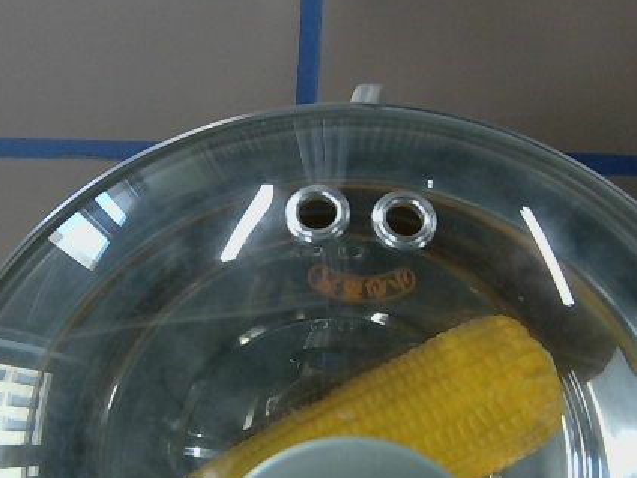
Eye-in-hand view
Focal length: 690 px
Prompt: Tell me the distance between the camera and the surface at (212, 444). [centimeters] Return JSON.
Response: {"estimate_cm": 27.5}

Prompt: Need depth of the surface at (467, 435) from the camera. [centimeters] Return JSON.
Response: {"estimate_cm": 22.6}

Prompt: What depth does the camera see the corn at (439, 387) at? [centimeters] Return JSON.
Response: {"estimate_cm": 23.0}

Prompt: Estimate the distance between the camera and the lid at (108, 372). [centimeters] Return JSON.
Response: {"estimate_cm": 24.6}

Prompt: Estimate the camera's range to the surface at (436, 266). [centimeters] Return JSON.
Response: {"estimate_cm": 26.1}

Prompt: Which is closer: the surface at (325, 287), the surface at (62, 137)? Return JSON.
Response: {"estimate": "surface at (325, 287)"}

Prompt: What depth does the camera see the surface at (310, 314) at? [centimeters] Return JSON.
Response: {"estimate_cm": 28.2}

